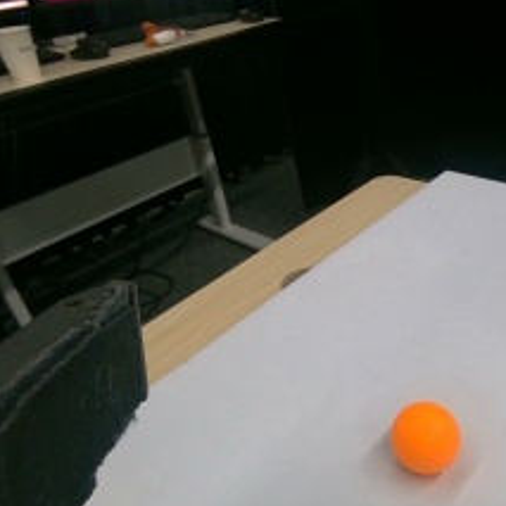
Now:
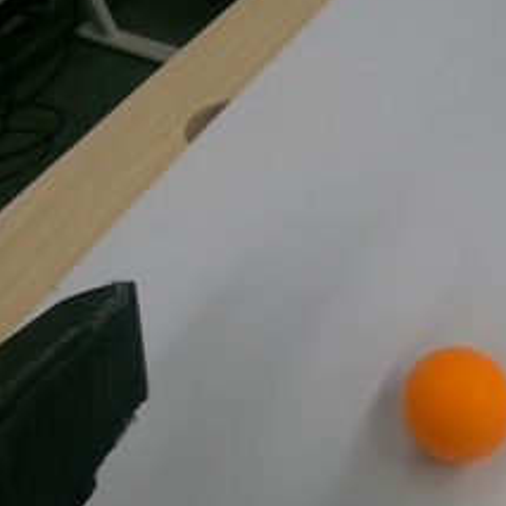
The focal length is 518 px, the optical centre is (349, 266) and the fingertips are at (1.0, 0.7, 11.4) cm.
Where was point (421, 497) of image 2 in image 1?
[393, 500]
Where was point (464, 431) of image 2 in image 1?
[423, 446]
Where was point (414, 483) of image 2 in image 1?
[390, 490]
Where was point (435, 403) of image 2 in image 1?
[407, 429]
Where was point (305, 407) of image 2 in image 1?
[326, 444]
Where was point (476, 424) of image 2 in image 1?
[431, 443]
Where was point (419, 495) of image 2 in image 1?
[391, 499]
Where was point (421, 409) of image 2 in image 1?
[398, 433]
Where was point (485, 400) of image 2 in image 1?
[439, 430]
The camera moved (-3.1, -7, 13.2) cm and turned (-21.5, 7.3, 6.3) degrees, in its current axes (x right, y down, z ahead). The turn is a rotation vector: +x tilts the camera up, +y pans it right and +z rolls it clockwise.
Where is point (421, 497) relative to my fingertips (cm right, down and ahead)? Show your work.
Same point in image 1: (393, 500)
Lens distortion: small
Without the rotation = (393, 500) rotated by (21.5, -7.3, -6.3) degrees = (338, 289)
Shift in y = 289 - 497 = -208 px
Pixels from centre = 289 - 266 = 23 px
Depth = (focal length * move down - pixels from centre * move ahead) / shift = (518 * (-7) - 23 * 13.2) / (-208) = (-3626 - 303.6) / (-208) = -3929.6 / (-208) = 18.9 cm
Right of the camera = (x - centre x) * depth / focal length = (421 - 349) * 18.9 / 518 = 2.6 cm
Down from the camera = (y - centre y) * depth / focal length = (497 - 266) * 18.9 / 518 = 8.4 cm
Offset = (right, down, depth) - fingertips = (2.6, 8.4, 18.9) - (1.0, 0.7, 11.4) = (1.6, 7.7, 7.5) cm
Is that point where the fingertips would close? no
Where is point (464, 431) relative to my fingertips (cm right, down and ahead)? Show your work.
Same point in image 1: (423, 446)
Lens distortion: small
Without the rotation = (423, 446) rotated by (21.5, -7.3, -6.3) degrees = (361, 239)
Shift in y = 239 - 431 = -192 px
Pixels from centre = 239 - 266 = -27 px
Depth = (focal length * move down - pixels from centre * move ahead) / shift = (518 * (-7) - (-27) * 13.2) / (-192) = (-3626 - (-356.4)) / (-192) = -3269.6 / (-192) = 17.0 cm
Right of the camera = (x - centre x) * depth / focal length = (464 - 349) * 17.0 / 518 = 3.8 cm
Down from the camera = (y - centre y) * depth / focal length = (431 - 266) * 17.0 / 518 = 5.4 cm
Offset = (right, down, depth) - fingertips = (3.8, 5.4, 17.0) - (1.0, 0.7, 11.4) = (2.8, 4.7, 5.6) cm
Is that point where the fingertips would close? no
